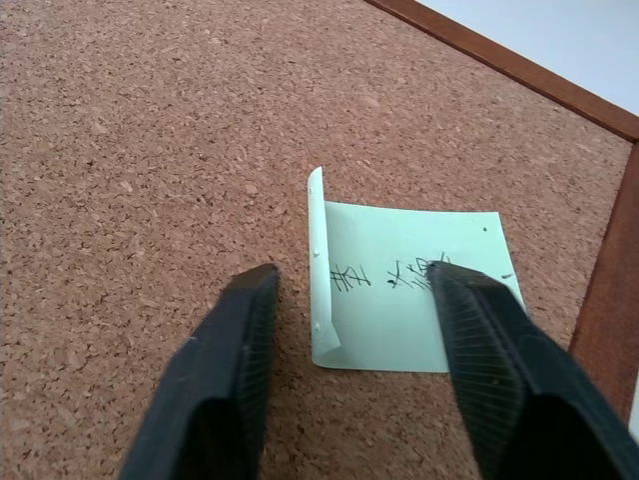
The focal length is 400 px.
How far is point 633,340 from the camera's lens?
0.112m

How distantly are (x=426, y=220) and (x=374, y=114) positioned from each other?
1.91 inches

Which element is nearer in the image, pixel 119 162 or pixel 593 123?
pixel 119 162

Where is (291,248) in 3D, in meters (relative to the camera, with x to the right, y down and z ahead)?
(-0.007, 0.002, 0.111)

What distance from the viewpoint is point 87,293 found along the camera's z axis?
0.096 metres

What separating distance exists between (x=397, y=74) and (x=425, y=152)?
0.143 feet

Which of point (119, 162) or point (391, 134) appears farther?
point (391, 134)

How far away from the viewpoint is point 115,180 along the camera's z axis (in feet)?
0.373

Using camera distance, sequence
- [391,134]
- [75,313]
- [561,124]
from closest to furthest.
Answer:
1. [75,313]
2. [391,134]
3. [561,124]

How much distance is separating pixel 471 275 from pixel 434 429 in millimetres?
38

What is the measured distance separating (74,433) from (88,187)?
2.55 inches

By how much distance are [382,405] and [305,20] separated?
159 millimetres

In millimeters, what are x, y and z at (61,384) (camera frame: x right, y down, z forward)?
(-55, 32, 85)

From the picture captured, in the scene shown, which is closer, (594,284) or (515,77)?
(594,284)

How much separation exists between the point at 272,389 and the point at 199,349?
0.027 meters

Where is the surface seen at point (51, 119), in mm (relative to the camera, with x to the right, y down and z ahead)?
(-82, -38, 122)

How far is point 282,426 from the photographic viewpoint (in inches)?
3.45

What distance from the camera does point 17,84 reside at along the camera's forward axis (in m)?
0.127

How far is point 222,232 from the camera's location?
0.111m

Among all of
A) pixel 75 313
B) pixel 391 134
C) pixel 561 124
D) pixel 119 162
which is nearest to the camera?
pixel 75 313

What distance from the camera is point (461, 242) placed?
12.1cm

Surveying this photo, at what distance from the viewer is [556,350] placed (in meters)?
0.068

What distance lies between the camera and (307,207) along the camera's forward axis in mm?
119
